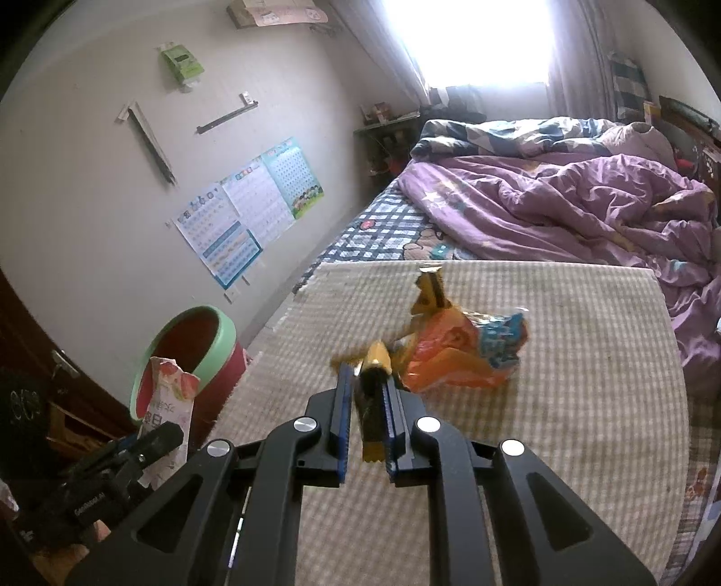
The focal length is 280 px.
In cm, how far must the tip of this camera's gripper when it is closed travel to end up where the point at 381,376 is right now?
2.6

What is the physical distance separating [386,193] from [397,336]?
1320mm

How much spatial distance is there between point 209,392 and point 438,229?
99.4 cm

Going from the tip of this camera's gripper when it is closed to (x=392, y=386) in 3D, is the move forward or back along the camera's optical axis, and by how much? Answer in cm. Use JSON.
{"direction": "back", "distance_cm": 3.1}

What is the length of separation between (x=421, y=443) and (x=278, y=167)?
2072 mm

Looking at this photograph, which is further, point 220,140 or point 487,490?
point 220,140

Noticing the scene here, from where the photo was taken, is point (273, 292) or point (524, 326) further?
point (273, 292)

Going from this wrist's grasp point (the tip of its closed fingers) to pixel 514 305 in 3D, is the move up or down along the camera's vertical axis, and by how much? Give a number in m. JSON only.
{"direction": "up", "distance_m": 0.035}

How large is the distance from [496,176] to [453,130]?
563 millimetres

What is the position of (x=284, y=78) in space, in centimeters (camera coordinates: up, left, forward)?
(179.3, 61.2, 159.9)

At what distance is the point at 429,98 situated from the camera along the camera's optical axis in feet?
6.61

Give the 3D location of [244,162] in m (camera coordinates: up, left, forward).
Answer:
(0.932, 0.770, 1.537)

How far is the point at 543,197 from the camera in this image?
71.8 cm

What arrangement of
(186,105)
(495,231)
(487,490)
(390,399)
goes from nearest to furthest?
(487,490), (390,399), (495,231), (186,105)

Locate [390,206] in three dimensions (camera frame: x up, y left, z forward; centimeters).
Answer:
(48.2, -14.1, 131.1)

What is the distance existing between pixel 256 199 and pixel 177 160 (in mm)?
621

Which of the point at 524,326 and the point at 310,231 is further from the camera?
the point at 310,231

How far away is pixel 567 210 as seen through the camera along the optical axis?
26.21 inches

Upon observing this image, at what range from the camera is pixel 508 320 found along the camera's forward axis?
7.69 inches

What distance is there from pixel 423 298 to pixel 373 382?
20.7 cm

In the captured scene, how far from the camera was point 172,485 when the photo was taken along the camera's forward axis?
0.05m

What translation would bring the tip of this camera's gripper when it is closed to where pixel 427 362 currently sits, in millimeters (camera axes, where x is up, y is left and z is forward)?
(-13, -56, 101)

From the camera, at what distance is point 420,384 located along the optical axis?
226mm

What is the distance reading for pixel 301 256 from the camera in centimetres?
206.4

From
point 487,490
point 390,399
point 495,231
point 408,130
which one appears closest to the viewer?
point 487,490

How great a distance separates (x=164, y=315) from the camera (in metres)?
1.26

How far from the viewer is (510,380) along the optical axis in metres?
0.22
